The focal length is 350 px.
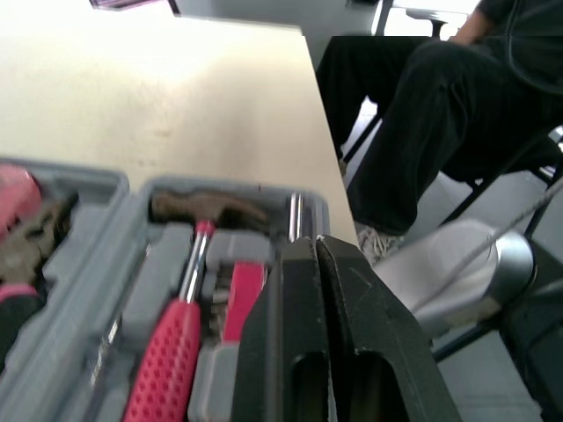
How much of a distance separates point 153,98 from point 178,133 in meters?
0.069

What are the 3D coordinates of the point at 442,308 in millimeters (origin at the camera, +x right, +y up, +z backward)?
(142, -86, -304)

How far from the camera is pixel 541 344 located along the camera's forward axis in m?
0.257

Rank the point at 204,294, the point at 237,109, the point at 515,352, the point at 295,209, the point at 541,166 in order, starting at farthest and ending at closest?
the point at 541,166 → the point at 237,109 → the point at 515,352 → the point at 295,209 → the point at 204,294

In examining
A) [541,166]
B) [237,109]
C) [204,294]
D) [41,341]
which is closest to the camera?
[41,341]

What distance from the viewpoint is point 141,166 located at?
0.259 metres

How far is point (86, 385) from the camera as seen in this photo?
13.0 centimetres

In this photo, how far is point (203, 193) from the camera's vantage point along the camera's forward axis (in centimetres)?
21.3

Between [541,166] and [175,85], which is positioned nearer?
[175,85]

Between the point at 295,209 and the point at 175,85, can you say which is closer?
the point at 295,209

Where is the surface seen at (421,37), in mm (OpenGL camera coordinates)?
(348, 432, -850)

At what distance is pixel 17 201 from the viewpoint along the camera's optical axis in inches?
7.57

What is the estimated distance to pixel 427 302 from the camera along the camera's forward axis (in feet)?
1.028

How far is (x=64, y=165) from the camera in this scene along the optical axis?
220 millimetres

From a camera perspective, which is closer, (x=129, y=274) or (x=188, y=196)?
(x=129, y=274)

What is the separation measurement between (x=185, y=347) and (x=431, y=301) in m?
0.245

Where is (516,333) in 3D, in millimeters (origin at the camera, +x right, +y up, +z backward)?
(190, -99, -276)

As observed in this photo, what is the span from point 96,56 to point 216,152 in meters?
0.245

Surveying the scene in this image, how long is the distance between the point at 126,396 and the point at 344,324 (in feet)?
0.370

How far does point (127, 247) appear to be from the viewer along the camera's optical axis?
180 millimetres

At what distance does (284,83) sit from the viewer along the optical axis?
0.386m

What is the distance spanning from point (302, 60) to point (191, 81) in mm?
152

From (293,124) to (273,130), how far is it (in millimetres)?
24
